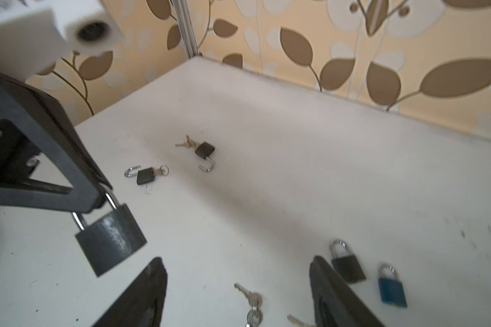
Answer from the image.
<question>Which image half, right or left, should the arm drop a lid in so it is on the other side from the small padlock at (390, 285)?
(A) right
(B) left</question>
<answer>B</answer>
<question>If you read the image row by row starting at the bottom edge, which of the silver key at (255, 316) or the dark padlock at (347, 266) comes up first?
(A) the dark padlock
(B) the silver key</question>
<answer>B</answer>
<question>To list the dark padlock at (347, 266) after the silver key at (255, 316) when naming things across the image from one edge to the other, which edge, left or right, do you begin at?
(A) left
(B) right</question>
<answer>A</answer>
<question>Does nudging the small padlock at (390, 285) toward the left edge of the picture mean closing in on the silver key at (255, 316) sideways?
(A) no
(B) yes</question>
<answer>B</answer>
